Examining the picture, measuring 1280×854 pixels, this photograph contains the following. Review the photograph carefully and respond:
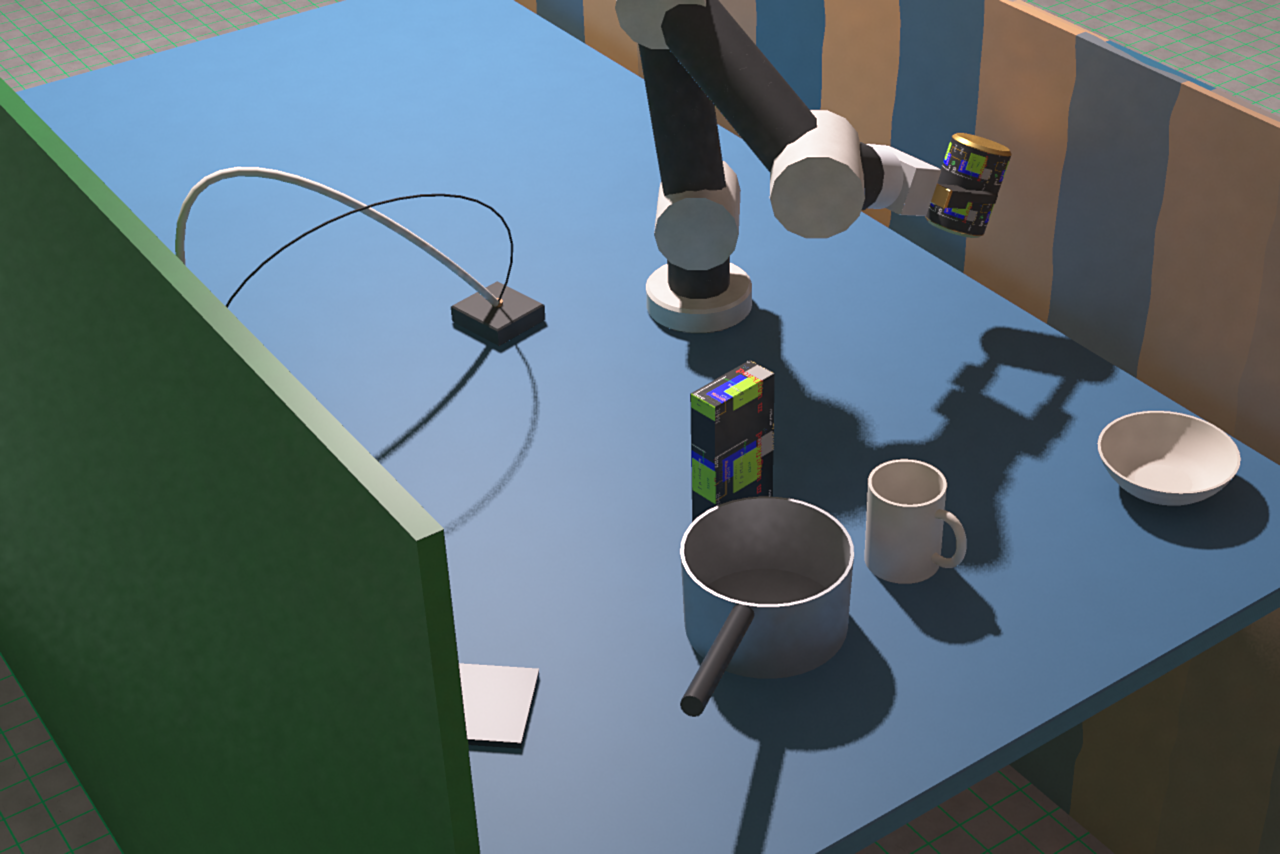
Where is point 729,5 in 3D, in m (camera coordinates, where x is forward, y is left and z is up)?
(2.738, -0.129, 0.607)

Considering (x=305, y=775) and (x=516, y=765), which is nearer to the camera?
(x=305, y=775)

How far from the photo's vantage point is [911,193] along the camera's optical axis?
215.2 centimetres

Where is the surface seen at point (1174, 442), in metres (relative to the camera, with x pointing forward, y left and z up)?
(2.118, -0.596, -0.017)

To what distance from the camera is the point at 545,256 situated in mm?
2523

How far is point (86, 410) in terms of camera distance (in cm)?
188.4

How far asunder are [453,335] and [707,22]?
1.724 feet

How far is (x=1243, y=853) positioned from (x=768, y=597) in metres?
0.90

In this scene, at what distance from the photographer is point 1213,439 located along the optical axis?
209.3cm

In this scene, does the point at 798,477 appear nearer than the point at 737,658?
No

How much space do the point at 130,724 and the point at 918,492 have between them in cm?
101.0

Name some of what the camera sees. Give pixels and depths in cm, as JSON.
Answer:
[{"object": "box", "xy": [732, 438], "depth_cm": 195.4}, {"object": "pot", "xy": [768, 572], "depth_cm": 197.8}]

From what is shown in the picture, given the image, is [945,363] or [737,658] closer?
[737,658]

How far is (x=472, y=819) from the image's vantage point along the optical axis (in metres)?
1.36

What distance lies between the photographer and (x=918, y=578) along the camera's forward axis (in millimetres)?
1962

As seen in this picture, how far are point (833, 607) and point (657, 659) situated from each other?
185 millimetres

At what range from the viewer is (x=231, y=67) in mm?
3031

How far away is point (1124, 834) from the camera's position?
264.7 centimetres
